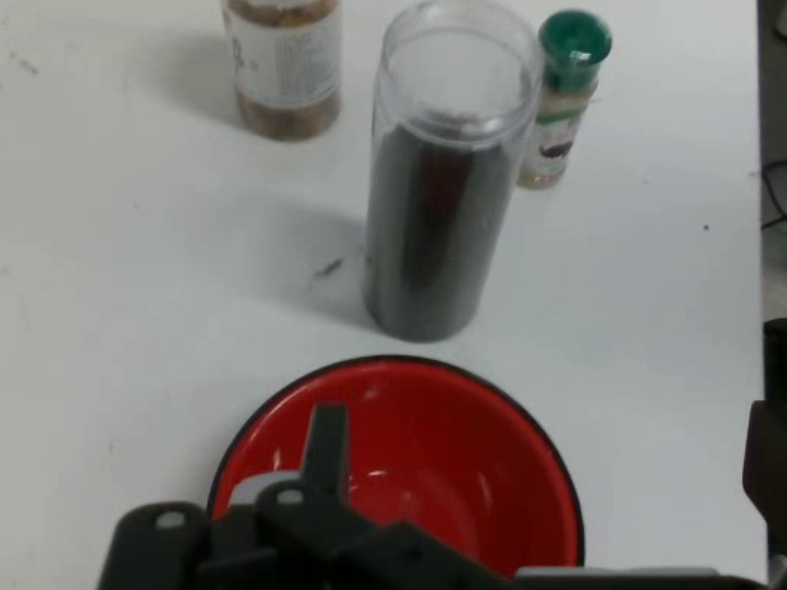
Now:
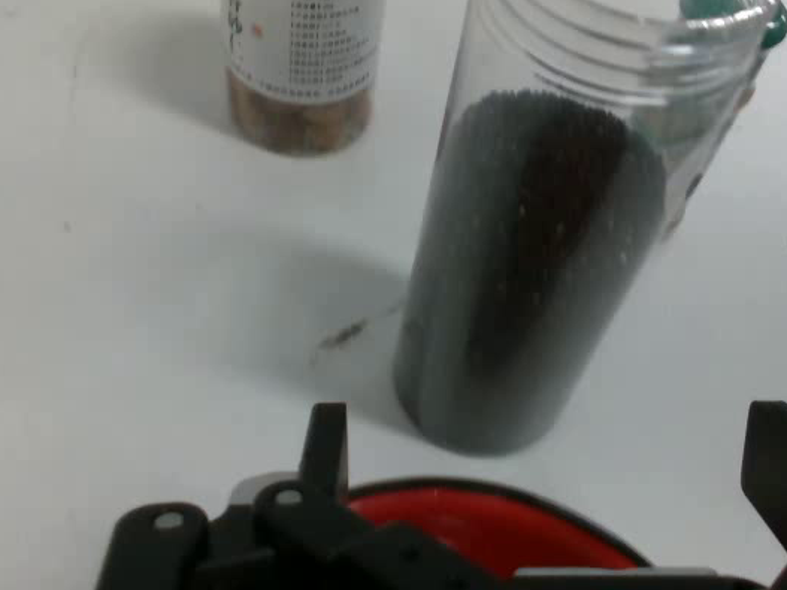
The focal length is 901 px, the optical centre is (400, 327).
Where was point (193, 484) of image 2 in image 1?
[240, 373]
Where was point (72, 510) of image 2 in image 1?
[167, 393]
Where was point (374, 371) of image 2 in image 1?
[351, 293]
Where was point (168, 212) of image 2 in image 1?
[203, 191]
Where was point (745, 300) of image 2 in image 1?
[607, 226]
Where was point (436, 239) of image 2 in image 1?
[377, 215]
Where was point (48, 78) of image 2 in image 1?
[107, 95]
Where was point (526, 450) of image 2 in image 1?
[453, 339]
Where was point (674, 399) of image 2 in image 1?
[553, 298]
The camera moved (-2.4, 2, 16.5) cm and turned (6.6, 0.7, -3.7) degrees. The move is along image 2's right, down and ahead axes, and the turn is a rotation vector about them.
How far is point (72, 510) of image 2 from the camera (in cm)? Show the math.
Match in image 1: (167, 393)
Lens distortion: small
With the camera's turn undone = (167, 393) rotated by (-6.6, -0.7, 3.7) degrees = (145, 483)
Shift in x = 145 - 72 = 73 px
Pixels from centre = 145 - 400 = -255 px
Depth = (focal length * move right - pixels from centre * move ahead) / shift = (901 * (-2.4) - (-255) * 16.5) / 73 = (-2162.4 - (-4207.5)) / 73 = 2045.1 / 73 = 28.0 cm
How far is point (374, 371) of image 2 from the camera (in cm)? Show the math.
Match in image 1: (351, 293)
Lens distortion: small
With the camera's turn undone = (351, 293) rotated by (-6.6, -0.7, 3.7) degrees = (339, 393)
Shift in x = 339 - 374 = -35 px
Pixels from centre = 339 - 400 = -61 px
Depth = (focal length * move right - pixels from centre * move ahead) / shift = (901 * (-2.4) - (-61) * 16.5) / (-35) = (-2162.4 - (-1006.5)) / (-35) = -1155.9 / (-35) = 33.0 cm
